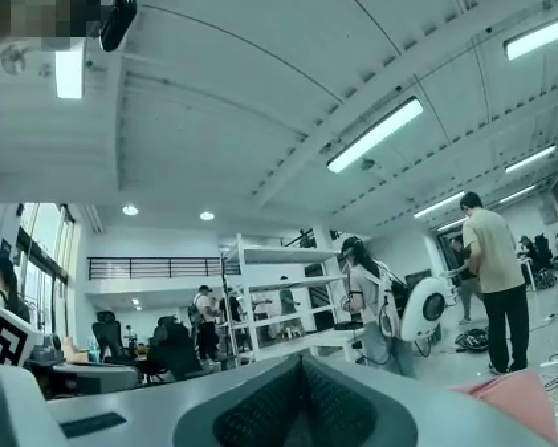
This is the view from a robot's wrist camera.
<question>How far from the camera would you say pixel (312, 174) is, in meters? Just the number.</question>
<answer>2.851</answer>
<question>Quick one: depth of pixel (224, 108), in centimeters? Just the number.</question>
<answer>176.4</answer>
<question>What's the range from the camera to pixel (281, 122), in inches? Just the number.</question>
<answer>79.1</answer>
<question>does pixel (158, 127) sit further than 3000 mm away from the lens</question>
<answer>No.</answer>
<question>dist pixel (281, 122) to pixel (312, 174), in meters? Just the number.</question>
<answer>1.010</answer>
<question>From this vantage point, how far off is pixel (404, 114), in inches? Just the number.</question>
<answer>60.7</answer>
